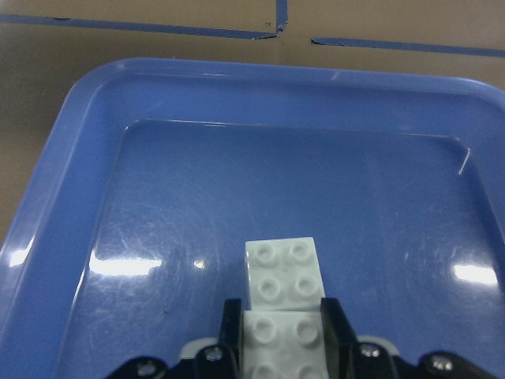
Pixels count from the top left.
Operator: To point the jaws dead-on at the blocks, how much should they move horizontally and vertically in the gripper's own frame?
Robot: right 0.1 cm, up 2.3 cm
